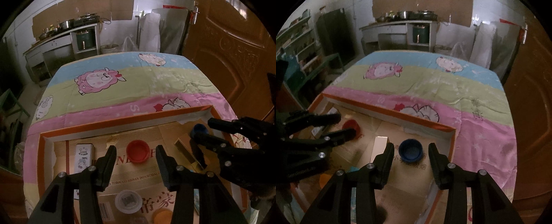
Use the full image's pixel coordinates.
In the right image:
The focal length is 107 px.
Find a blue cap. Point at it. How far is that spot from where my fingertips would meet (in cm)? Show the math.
Where the fingertips would meet: pixel (413, 147), depth ≈ 12.9 cm
Blue cap: pixel (410, 151), depth ≈ 13.6 cm
Ahead = object depth − fingertip depth = 13.6 − 12.9 = 0.7 cm
Right of the fingertips ≈ -0.3 cm
Down from the fingertips ≈ 0.8 cm
Straight-line distance = √(ahead² + right² + down²) = √(0.7² + (-0.3)² + 0.8²) = 1.1 cm
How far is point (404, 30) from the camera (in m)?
1.083
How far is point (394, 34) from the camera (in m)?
1.386
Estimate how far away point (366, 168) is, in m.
0.072
